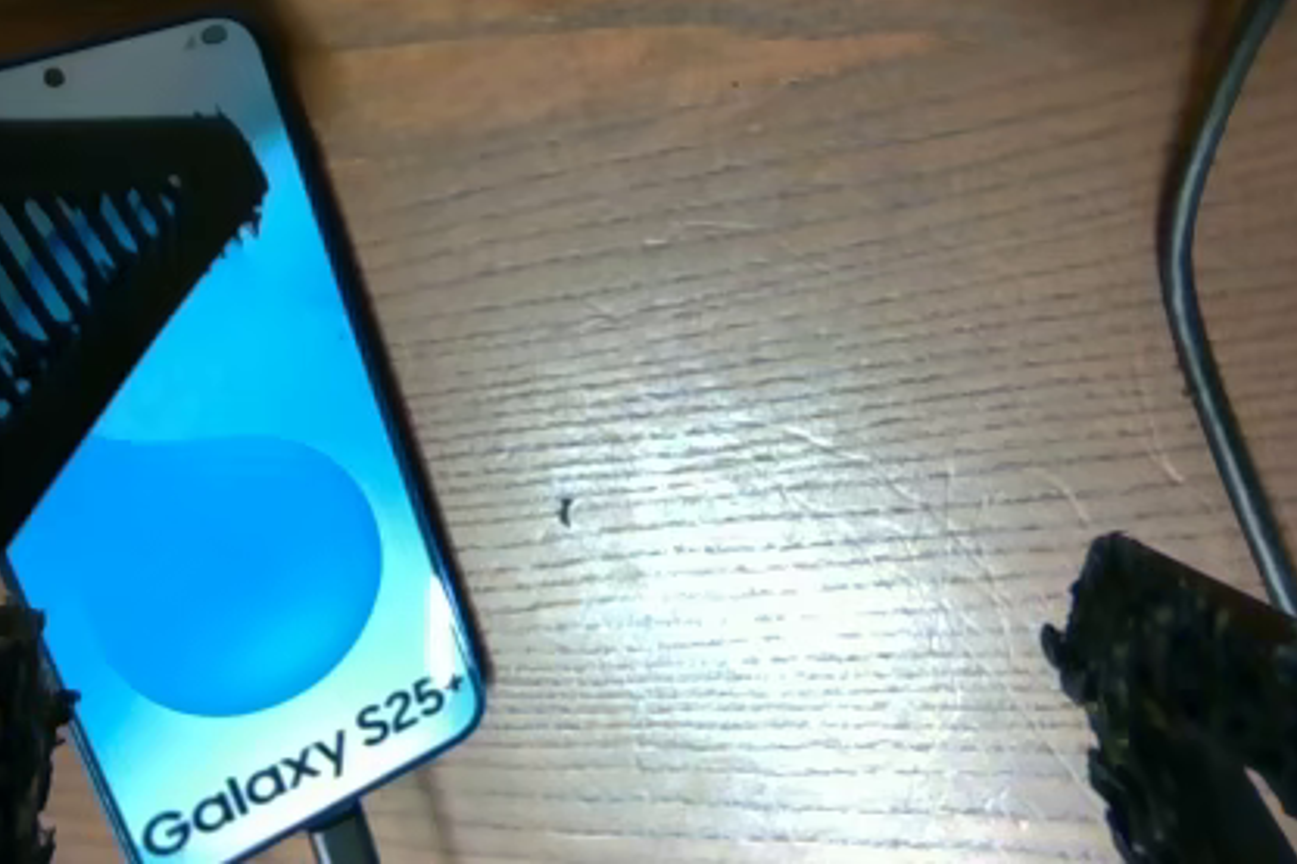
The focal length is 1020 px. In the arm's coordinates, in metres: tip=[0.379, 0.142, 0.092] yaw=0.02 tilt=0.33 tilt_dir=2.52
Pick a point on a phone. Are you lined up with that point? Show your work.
Phone: pixel (229, 563)
Where the gripper would land: (662, 367)
Error right in the picture ~ -0.078 m
Error up in the picture ~ -0.038 m
Picture right, in the arm's axes = (cos(yaw), sin(yaw)) = (cos(0.02), sin(0.02)) = (1.000, 0.020)
Picture up, in the arm's axes = (-sin(yaw), cos(yaw)) = (-0.020, 1.000)
Move = error right * picture right + error up * picture up = -0.078 * (1.000, 0.020) + (-0.038) * (-0.020, 1.000) = (-0.077, -0.040) m
Goal = tip + move = (0.379, 0.142) + (-0.077, -0.040) = (0.302, 0.102) m
Length of the move = sqrt((-0.077)**2 + (-0.040)**2) = 0.087 m
Lined up (within 0.02 m)? 0.087 >= 0.02, so no
